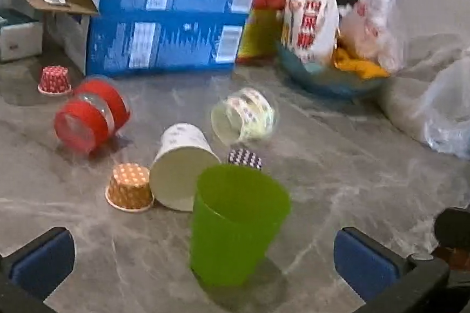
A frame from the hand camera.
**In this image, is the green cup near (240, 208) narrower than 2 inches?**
no

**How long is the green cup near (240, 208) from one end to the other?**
close to 3.8 inches

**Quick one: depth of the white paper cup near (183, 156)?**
That's 14.4 inches.

